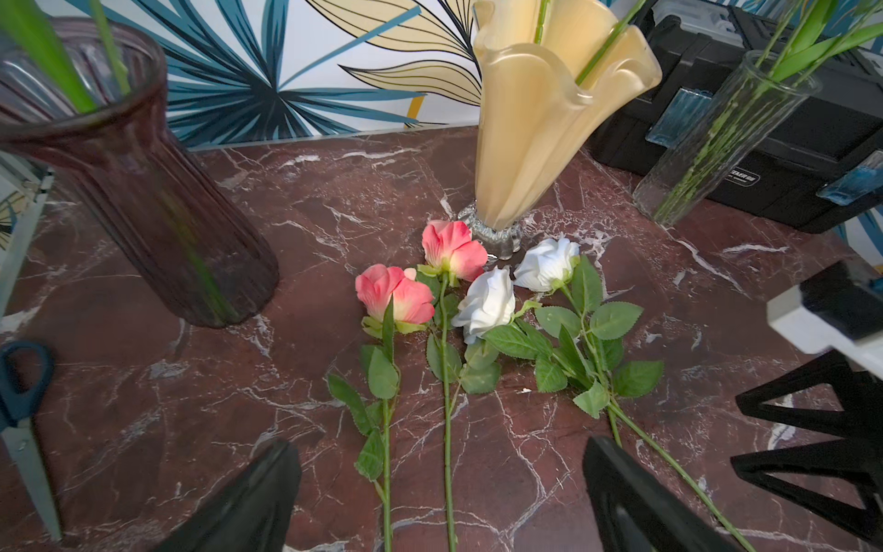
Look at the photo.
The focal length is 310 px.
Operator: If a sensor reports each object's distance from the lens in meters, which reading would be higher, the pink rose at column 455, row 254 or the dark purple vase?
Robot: the pink rose
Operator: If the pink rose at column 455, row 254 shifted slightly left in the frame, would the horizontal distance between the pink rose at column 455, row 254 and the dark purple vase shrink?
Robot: yes
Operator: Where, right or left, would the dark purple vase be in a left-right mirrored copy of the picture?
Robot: right
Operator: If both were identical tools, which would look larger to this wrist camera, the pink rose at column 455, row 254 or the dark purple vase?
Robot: the dark purple vase
